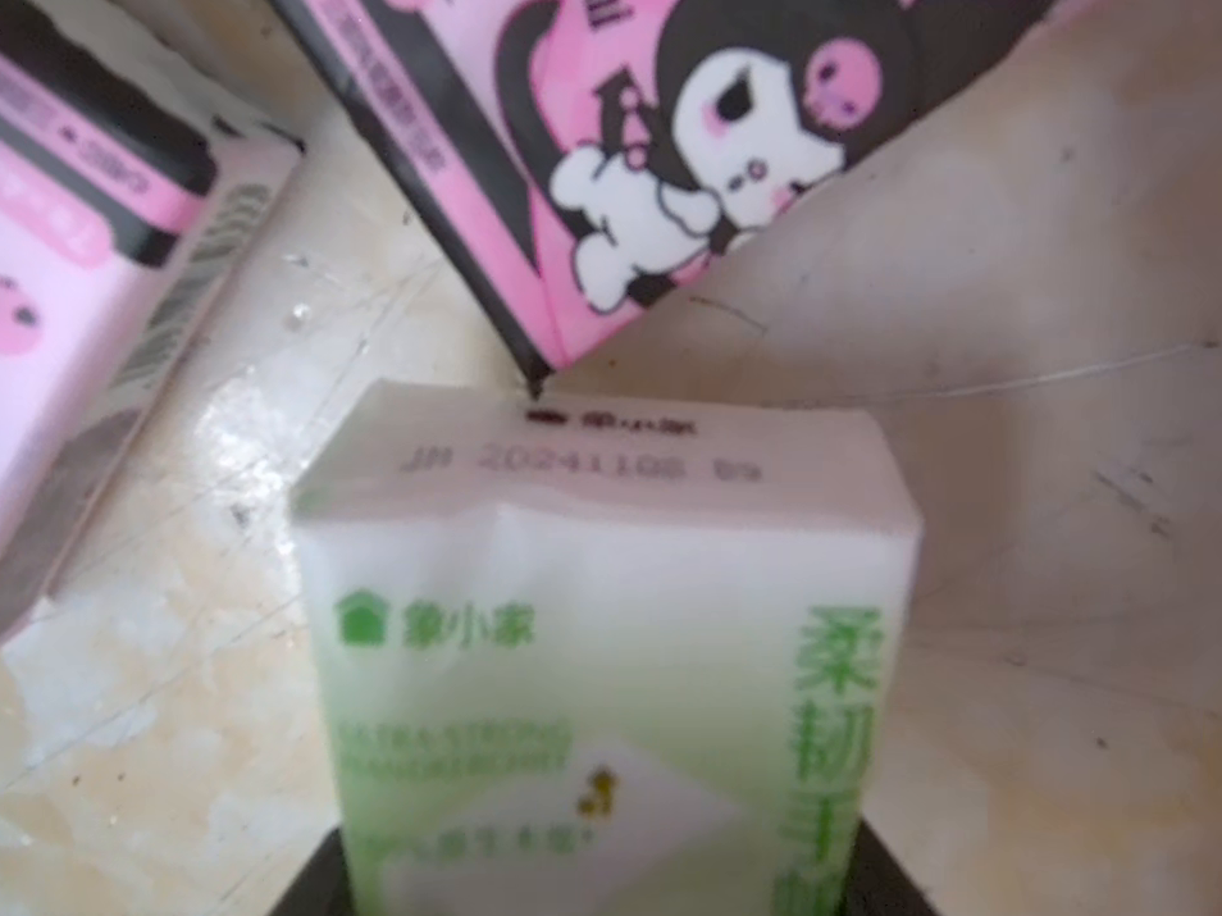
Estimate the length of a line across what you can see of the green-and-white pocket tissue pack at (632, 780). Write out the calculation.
Physical size ~ 4.7 cm
Edges: (336, 780), (863, 780)
Apparent size = 863 - 336 = 527 px
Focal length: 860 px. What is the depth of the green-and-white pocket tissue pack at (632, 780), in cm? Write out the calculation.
Distance = focal length * physical size / apparent size = 860 * 4.7 / 527 = 7.7 cm
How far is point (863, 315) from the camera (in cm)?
11.0
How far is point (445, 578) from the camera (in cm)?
7.1
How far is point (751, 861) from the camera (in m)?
0.080
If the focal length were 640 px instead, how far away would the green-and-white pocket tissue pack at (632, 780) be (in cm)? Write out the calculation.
Distance = focal length * physical size / apparent size = 640 * 4.7 / 527 = 5.7 cm
